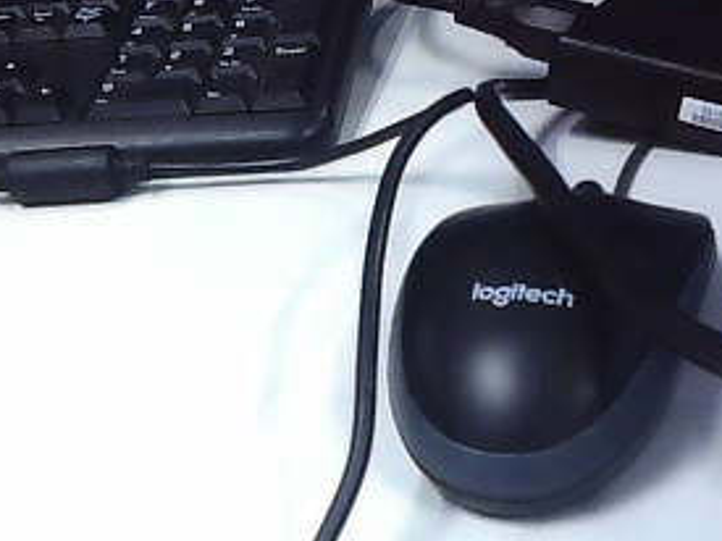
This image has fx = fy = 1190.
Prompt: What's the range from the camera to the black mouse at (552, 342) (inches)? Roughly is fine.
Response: 9

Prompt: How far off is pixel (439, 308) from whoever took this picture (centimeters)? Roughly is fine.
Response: 24

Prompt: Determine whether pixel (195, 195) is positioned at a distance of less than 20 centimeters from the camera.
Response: No

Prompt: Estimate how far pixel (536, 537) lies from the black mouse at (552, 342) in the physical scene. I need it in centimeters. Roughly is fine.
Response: 4

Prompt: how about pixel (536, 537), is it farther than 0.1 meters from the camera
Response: Yes

